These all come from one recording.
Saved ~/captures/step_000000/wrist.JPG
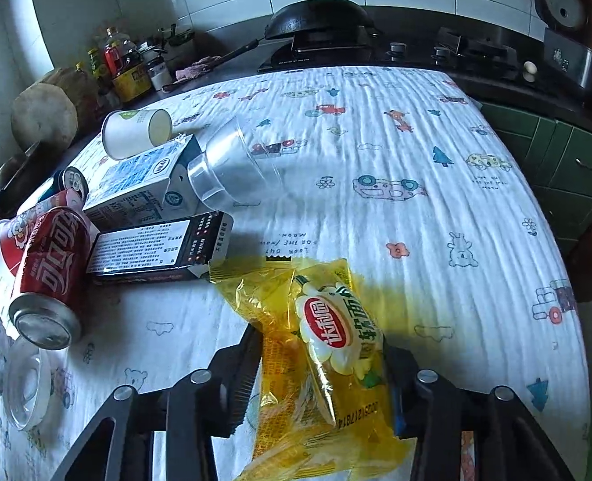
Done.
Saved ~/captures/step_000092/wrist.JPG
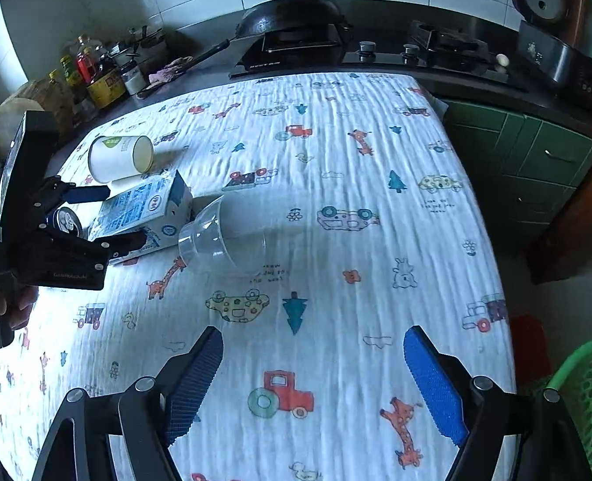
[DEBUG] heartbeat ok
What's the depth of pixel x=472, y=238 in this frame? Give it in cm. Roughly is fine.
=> 20 centimeters
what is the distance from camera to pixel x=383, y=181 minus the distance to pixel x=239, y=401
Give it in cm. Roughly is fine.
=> 9 centimeters
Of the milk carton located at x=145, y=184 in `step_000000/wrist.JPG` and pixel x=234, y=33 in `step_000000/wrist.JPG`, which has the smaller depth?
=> the milk carton located at x=145, y=184 in `step_000000/wrist.JPG`
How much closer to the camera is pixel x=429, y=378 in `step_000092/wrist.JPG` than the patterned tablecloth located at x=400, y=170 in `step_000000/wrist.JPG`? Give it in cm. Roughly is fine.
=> 11 centimeters
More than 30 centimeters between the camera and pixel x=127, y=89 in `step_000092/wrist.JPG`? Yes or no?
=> yes
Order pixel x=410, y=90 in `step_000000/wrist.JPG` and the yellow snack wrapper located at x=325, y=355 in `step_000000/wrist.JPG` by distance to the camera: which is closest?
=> the yellow snack wrapper located at x=325, y=355 in `step_000000/wrist.JPG`
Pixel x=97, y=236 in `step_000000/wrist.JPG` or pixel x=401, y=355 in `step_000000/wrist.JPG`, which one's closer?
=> pixel x=401, y=355 in `step_000000/wrist.JPG`
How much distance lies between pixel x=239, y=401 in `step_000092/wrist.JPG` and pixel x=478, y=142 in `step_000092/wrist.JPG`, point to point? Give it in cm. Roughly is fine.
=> 70 centimeters
